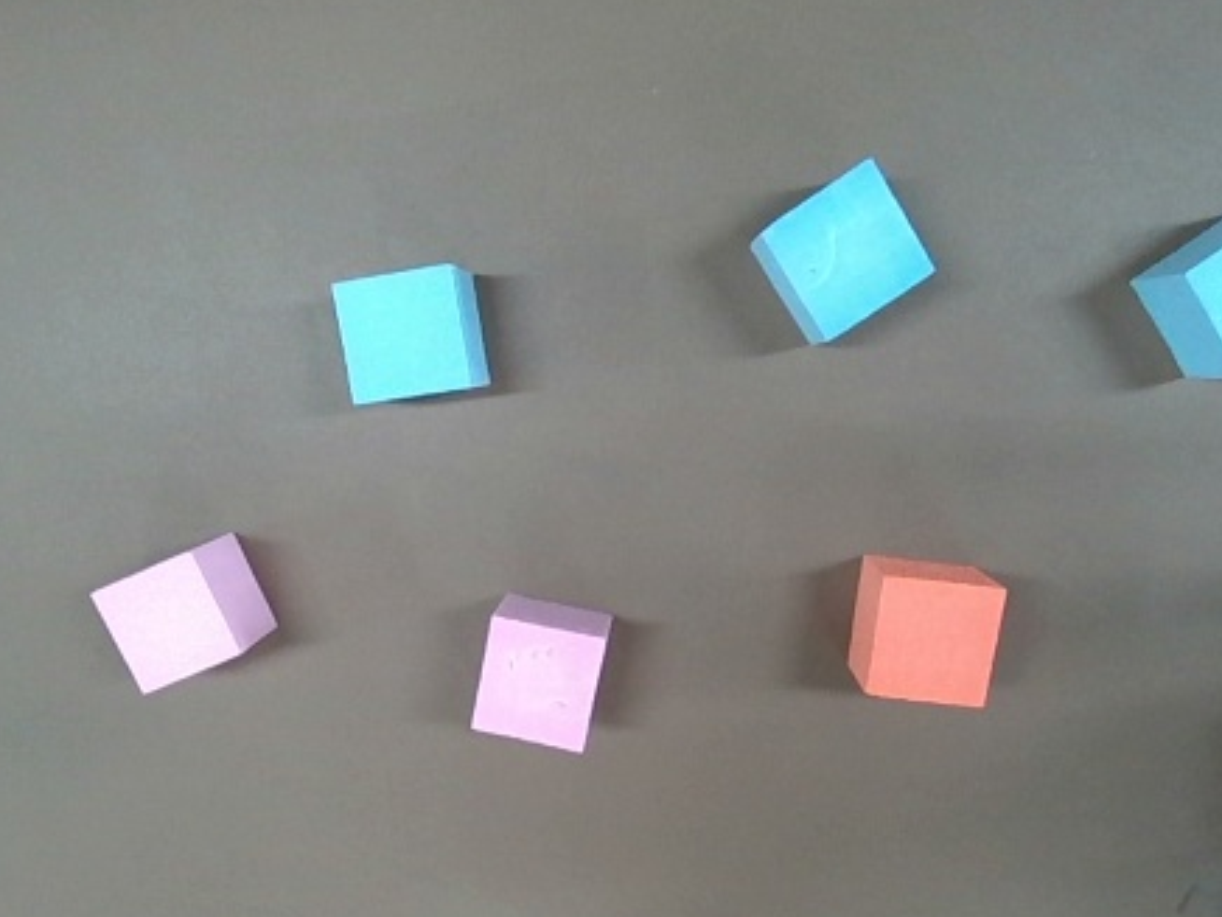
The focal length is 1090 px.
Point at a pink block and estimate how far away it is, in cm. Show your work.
Pixel: (183, 615)
Opposite edges: (115, 646), (259, 583)
Span in the image = √((259 - 115)² + (646 - 583)²) = 157 px
True span ≈ 8.2 cm
Distance = focal length × true span / span in the image = 1090 × 8.2 / 157 = 56.9 cm
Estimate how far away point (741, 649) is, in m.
0.61
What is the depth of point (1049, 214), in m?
0.55
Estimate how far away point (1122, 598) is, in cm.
58.8
